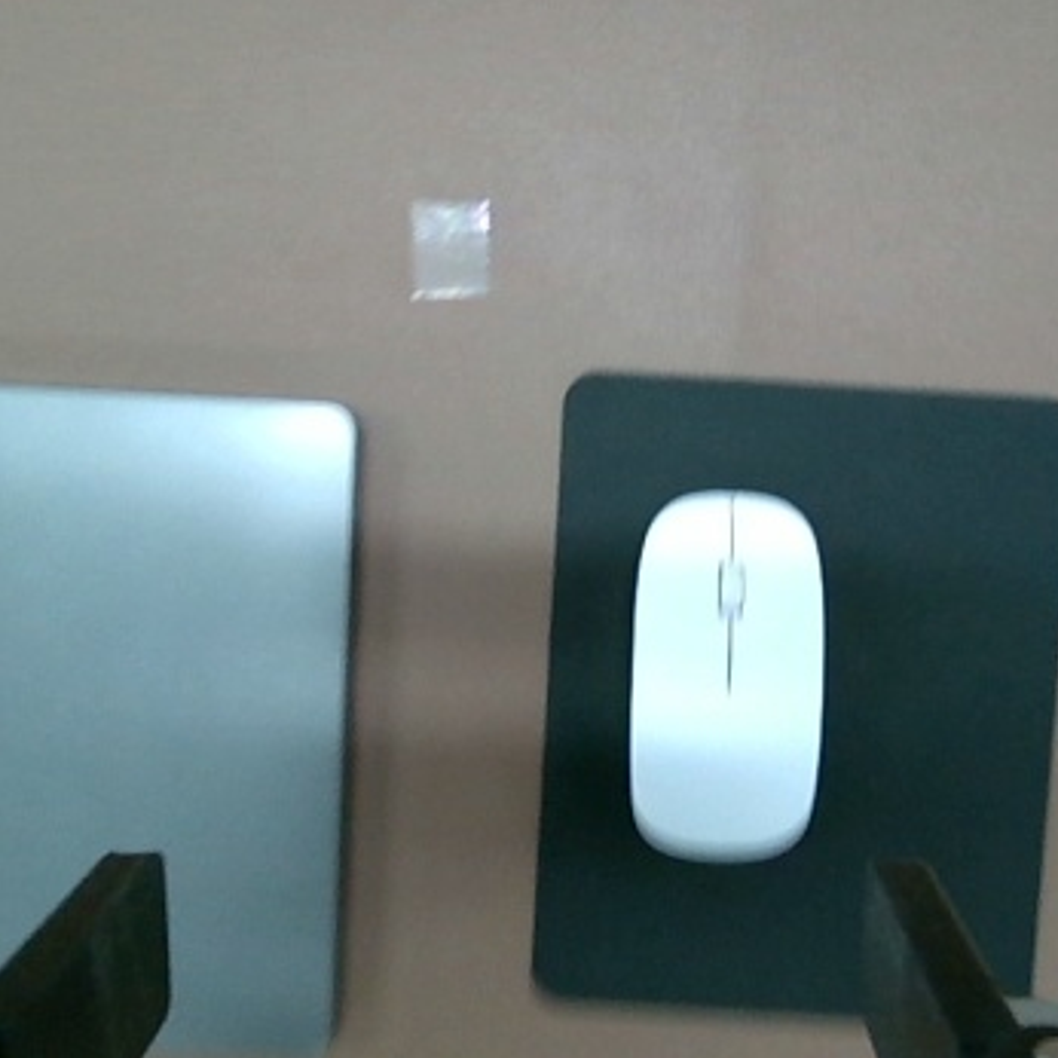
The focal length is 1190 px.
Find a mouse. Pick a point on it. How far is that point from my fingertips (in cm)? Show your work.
Where the fingertips would meet: at (519, 886), depth ≈ 16.4 cm
Mouse: at (729, 561), depth ≈ 37.1 cm
Forward = object depth − fingertip depth = 37.1 − 16.4 = 20.7 cm
Right of the fingertips ≈ 5.3 cm
Down from the fingertips ≈ -2.4 cm
Distance = √(forward² + right² + down²) = √(20.7² + 5.3² + (-2.4)²) = 21.5 cm
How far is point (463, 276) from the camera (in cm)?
37.5
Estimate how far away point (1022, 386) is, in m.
0.374
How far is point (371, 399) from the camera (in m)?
0.377
